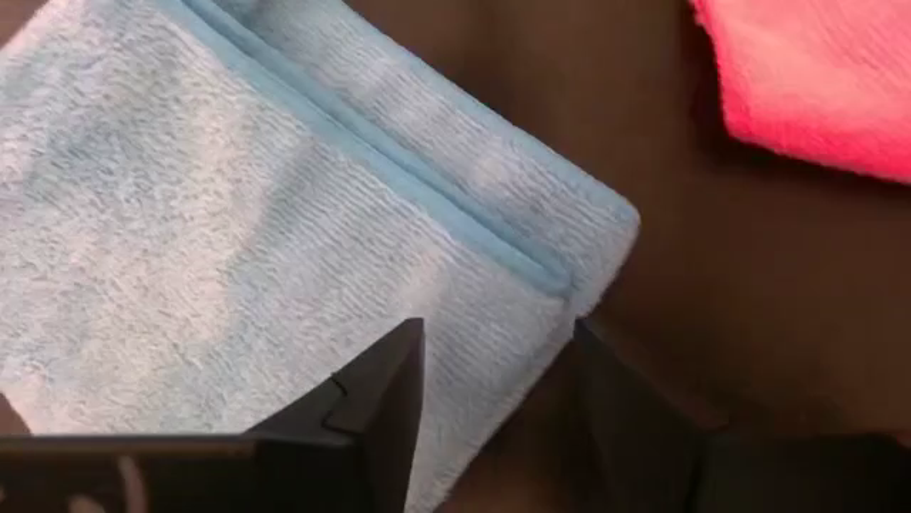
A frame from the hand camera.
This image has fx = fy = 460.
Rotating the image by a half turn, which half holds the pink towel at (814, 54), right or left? left
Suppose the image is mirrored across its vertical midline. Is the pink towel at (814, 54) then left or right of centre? left
